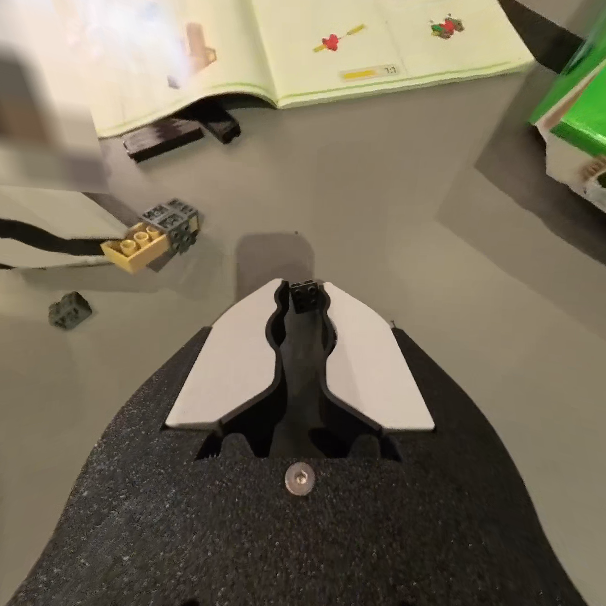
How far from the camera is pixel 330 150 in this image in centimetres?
18.0

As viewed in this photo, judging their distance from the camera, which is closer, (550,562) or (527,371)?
(550,562)

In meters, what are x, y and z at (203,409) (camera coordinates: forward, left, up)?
(0.066, 0.026, -0.028)

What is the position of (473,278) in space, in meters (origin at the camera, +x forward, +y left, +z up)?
(0.163, -0.110, 0.015)

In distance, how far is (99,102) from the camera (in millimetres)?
178

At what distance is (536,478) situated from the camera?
5.47 inches

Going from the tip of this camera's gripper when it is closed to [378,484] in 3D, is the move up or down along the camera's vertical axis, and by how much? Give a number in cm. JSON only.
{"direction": "down", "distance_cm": 4.4}

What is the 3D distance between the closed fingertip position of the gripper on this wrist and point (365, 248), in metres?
0.05

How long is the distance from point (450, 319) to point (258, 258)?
125mm

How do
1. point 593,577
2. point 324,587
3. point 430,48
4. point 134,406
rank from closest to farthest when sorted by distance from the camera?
point 324,587 < point 134,406 < point 593,577 < point 430,48

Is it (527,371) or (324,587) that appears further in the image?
(527,371)

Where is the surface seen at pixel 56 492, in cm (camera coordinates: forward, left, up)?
(13.0, 12.6, -9.7)

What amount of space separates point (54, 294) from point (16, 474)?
0.10m

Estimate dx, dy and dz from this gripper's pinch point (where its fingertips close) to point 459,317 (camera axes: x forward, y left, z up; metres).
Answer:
(0.014, -0.097, -0.019)

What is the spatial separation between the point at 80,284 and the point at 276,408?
0.512ft

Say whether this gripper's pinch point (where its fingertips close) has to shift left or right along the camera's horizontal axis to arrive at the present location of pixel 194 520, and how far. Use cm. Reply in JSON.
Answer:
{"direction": "left", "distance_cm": 1.9}

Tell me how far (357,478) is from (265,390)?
0.03 metres

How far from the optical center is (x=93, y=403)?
0.14m

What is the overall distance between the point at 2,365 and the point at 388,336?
0.675 feet

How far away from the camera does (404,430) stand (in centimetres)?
6.2

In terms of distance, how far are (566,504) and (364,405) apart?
16.5 centimetres

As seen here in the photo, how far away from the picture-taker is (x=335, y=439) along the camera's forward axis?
5.51 inches

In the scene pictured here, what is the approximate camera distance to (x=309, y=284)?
144 millimetres

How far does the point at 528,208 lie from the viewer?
0.17 metres

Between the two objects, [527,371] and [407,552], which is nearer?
[407,552]

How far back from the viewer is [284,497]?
0.05m

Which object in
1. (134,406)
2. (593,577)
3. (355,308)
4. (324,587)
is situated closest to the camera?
(324,587)
